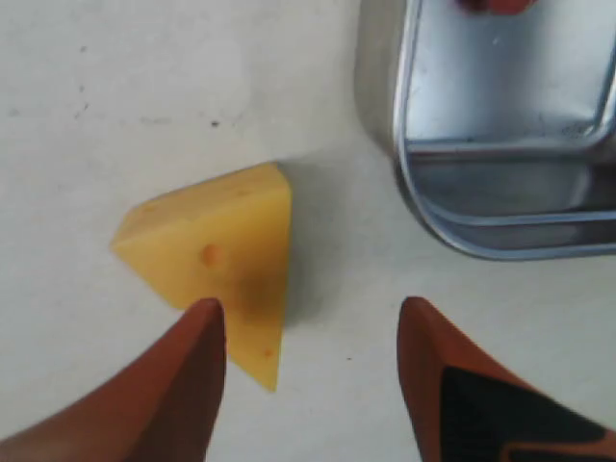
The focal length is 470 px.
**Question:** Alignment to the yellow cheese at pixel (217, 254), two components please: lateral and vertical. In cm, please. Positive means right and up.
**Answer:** -2.7, 1.4

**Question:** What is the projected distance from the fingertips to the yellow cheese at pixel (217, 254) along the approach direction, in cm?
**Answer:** 1.8

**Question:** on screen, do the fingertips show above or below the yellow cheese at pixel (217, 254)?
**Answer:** below

